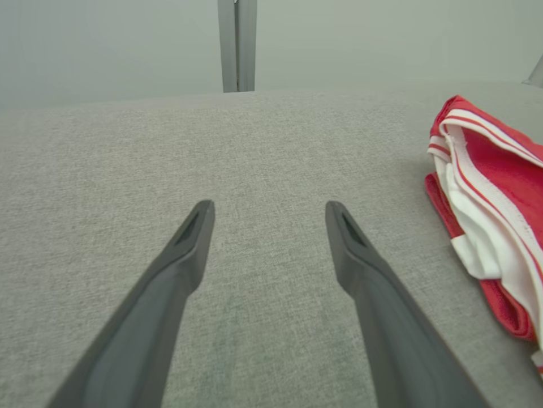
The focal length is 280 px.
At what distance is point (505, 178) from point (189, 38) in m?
0.55

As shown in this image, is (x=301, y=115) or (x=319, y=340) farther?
(x=301, y=115)

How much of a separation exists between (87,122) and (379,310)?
30.7 centimetres

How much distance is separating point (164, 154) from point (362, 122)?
0.19 meters

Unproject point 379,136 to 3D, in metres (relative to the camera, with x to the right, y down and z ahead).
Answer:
(0.102, -0.064, 0.261)

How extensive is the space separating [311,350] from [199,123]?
219 mm

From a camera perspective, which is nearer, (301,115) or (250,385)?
(250,385)

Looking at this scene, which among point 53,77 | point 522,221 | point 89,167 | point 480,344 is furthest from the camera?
point 53,77

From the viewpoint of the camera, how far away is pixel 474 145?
7.28 inches

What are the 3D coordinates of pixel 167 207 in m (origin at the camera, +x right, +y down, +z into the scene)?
(-0.069, 0.002, 0.182)

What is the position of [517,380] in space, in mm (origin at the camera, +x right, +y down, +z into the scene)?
(114, 82, 126)

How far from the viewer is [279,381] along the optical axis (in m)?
0.12

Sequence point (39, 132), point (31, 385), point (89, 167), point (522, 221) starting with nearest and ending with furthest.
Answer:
1. point (31, 385)
2. point (522, 221)
3. point (89, 167)
4. point (39, 132)

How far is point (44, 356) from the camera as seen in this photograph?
0.383ft

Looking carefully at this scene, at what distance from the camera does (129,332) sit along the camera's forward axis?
6.1cm

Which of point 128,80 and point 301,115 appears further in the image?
point 128,80

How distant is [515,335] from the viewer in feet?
0.45

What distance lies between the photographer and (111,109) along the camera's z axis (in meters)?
0.29

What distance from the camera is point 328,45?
1.997ft

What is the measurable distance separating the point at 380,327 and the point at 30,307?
160 millimetres

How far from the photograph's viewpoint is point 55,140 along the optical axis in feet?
0.77

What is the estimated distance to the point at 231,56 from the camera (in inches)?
22.42

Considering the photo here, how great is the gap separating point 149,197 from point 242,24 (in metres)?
0.49
